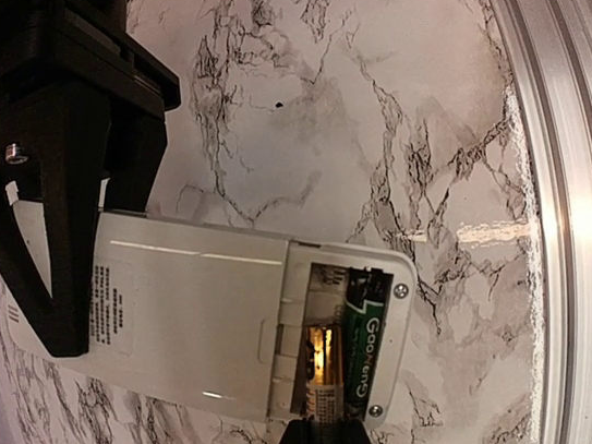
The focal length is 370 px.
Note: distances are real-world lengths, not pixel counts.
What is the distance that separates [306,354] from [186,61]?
0.265 meters

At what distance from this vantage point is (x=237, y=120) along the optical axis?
25.3 centimetres

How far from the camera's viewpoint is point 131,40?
0.352ft

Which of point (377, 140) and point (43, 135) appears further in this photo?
point (377, 140)

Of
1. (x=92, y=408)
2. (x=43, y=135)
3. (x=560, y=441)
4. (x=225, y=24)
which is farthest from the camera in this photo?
(x=92, y=408)

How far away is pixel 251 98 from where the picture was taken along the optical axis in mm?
249

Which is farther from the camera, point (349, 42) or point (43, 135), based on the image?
point (349, 42)

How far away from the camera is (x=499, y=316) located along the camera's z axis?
0.600ft

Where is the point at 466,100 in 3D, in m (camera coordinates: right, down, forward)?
(0.099, -0.073, 0.195)

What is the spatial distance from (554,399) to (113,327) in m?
0.232

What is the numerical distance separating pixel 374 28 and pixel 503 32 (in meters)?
0.084

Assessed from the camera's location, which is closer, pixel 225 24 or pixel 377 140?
pixel 377 140

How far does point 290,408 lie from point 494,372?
0.151 m

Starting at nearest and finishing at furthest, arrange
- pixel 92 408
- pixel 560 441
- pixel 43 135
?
pixel 43 135
pixel 560 441
pixel 92 408

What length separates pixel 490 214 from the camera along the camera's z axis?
0.188 meters

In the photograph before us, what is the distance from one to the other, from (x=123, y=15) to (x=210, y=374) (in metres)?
0.126

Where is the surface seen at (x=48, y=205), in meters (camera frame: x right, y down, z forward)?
(-0.066, -0.005, 0.084)

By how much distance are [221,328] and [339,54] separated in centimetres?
19.8

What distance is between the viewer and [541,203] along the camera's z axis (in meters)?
0.176

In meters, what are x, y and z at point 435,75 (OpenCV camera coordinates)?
(0.083, -0.090, 0.202)

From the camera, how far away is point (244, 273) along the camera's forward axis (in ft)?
0.304

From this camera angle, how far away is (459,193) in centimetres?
19.5

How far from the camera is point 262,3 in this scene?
0.823 feet
